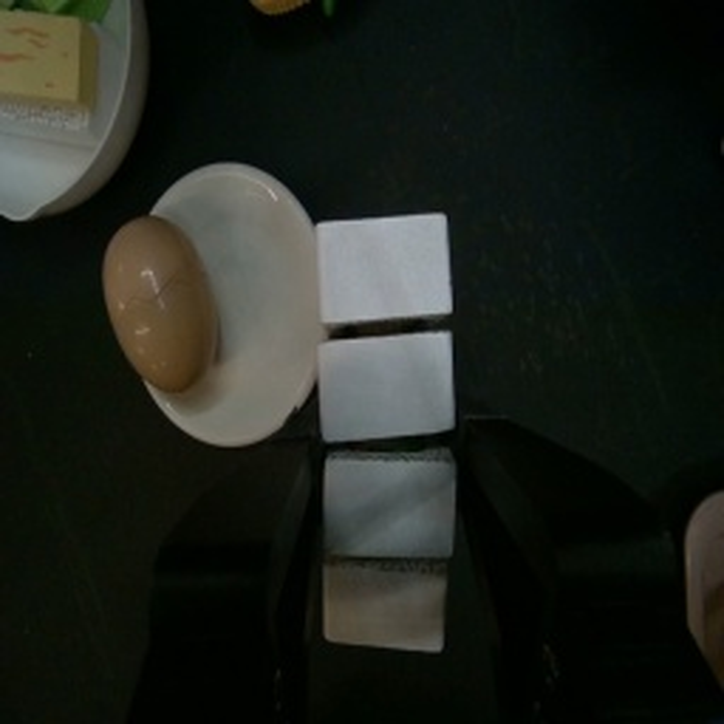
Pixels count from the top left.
1. Using depth, how far is the point at (148, 125) from the point at (632, 128)? In millimetres, please.
Roughly 292mm
2. Using depth, how far is the point at (428, 176) from the point at (103, 103)? In millimetres, please.
Roughly 200mm
3. Using depth, how far is the point at (516, 346) from the point at (337, 159)? In millimetres, please.
Roughly 134mm
4. Give me the depth of the point at (516, 346). In millimetres, please.
Roughly 256mm
5. What depth would a depth sensor at the camera report for the point at (337, 159)? In millimetres, please.
Roughly 268mm
